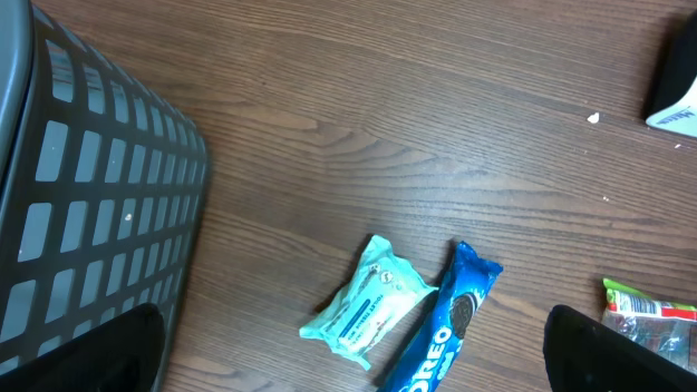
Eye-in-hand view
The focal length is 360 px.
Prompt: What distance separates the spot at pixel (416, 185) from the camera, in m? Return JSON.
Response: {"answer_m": 0.388}

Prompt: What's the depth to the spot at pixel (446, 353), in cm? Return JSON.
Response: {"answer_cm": 34.8}

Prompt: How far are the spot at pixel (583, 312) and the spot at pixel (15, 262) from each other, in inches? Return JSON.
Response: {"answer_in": 18.3}

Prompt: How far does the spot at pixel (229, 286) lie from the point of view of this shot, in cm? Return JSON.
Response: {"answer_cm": 39.7}

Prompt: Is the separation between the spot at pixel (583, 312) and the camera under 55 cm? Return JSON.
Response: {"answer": true}

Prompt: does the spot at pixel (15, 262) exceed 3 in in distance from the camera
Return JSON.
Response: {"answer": true}

